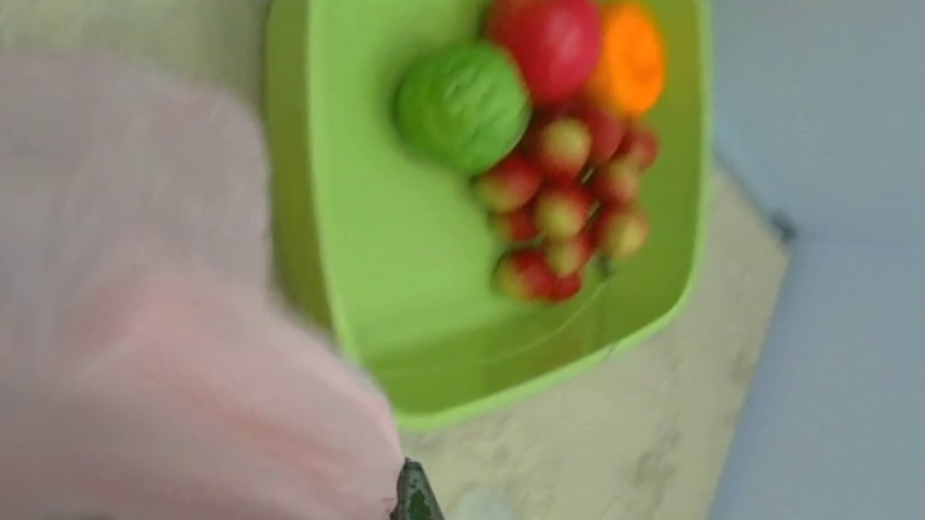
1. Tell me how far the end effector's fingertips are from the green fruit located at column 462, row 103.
33.7cm
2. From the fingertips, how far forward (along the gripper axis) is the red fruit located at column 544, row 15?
38.0cm
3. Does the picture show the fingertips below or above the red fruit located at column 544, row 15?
below
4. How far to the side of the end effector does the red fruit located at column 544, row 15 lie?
right 7.9cm
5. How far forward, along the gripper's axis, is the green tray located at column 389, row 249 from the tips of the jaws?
29.8cm
